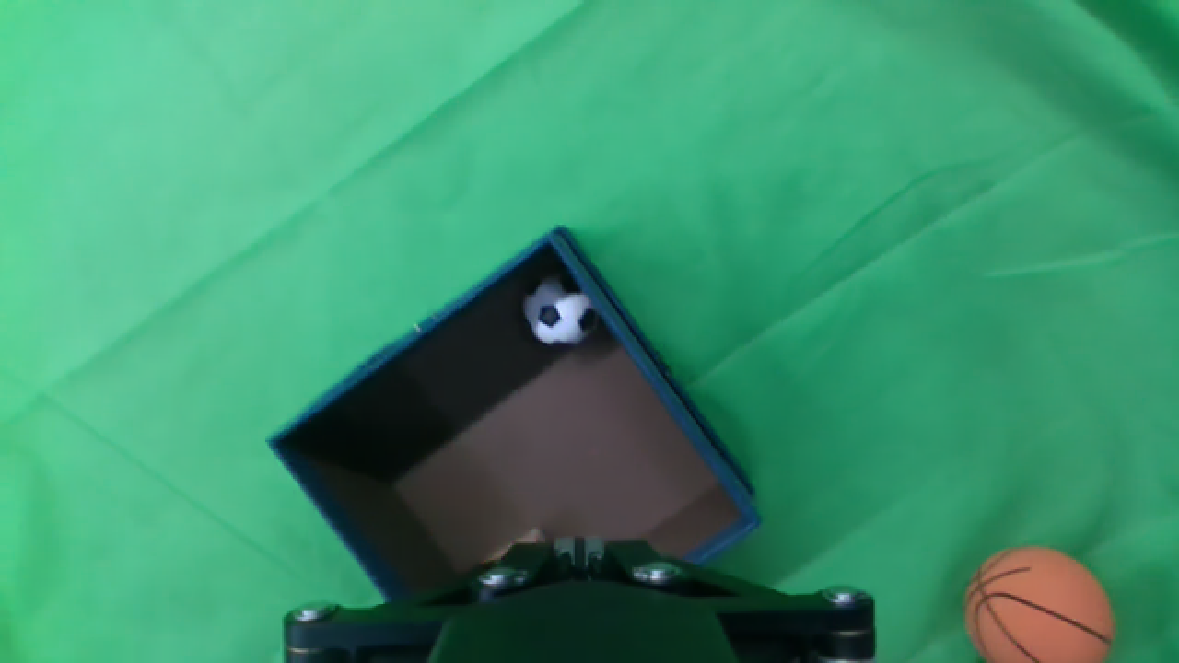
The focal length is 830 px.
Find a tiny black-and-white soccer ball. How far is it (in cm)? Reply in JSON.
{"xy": [559, 312], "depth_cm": 36.8}
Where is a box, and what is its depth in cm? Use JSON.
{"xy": [492, 435], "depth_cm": 41.1}
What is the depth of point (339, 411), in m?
0.352
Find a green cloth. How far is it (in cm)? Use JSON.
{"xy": [857, 181], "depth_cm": 39.5}
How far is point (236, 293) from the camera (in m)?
0.416
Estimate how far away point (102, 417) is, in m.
0.426
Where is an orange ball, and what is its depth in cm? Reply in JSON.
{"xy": [1038, 601], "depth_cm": 36.2}
